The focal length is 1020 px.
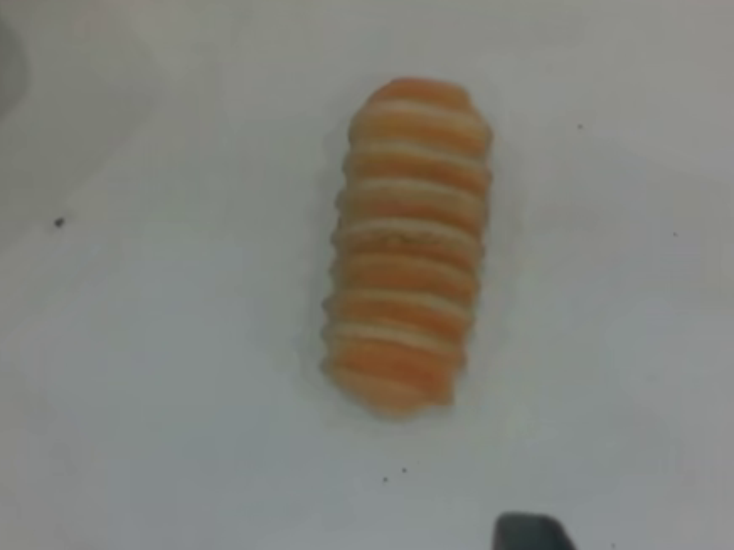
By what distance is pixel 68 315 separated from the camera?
45.5 cm

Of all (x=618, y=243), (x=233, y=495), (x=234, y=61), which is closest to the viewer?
(x=233, y=495)

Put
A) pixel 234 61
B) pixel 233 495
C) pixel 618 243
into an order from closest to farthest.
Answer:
pixel 233 495 < pixel 618 243 < pixel 234 61

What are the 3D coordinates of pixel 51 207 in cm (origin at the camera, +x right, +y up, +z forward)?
(-14.7, 3.1, 47.5)

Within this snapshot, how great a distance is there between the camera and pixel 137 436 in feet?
1.419

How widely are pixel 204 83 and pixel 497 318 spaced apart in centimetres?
18.2

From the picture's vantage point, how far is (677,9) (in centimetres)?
50.1

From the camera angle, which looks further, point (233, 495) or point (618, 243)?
point (618, 243)

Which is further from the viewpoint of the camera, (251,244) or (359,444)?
(251,244)

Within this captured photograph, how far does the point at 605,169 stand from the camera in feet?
1.548

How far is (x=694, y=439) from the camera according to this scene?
0.425 metres

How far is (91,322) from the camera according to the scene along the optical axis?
0.453 metres

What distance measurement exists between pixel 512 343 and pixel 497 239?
4.9cm

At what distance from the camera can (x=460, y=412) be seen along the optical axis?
0.432m

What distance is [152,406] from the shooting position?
0.438 metres

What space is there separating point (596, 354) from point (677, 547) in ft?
0.277

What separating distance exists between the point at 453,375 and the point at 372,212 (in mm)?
75

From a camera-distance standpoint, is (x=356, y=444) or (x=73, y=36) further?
(x=73, y=36)

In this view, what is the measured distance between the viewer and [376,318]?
403 millimetres

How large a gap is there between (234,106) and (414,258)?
0.445 ft

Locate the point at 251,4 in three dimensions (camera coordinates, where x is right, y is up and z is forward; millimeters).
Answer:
(-57, 133, 512)

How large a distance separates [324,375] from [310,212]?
7.8 centimetres

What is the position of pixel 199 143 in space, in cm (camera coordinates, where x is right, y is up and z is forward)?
(-7.9, 6.2, 48.5)
